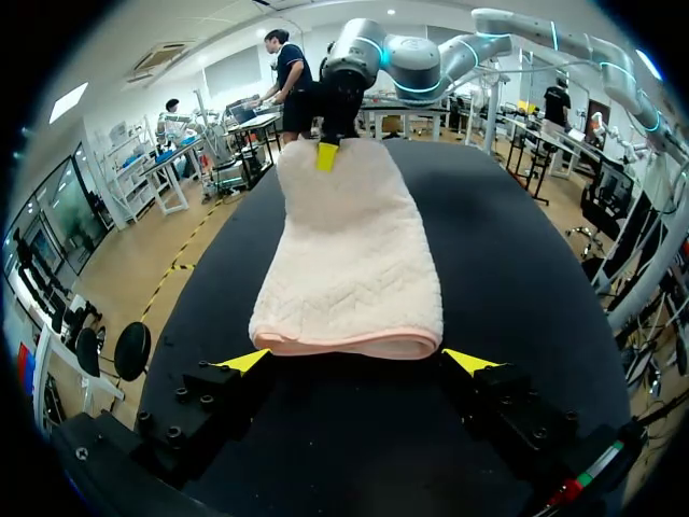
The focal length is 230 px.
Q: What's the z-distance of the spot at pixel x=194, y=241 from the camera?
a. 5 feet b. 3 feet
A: a
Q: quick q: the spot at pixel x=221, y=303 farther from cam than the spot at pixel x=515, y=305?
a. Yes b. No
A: a
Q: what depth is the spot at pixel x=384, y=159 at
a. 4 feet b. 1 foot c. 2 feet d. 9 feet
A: b
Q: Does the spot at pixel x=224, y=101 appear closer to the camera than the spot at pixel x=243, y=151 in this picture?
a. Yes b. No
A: b
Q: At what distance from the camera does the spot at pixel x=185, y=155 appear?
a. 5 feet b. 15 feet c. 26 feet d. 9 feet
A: d
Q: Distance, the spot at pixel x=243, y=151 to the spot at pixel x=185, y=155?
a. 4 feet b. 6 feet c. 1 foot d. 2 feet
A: b
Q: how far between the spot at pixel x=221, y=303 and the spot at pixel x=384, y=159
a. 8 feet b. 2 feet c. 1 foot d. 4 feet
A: c
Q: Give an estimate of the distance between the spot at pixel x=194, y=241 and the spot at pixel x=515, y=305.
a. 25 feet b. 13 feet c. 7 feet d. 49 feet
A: c
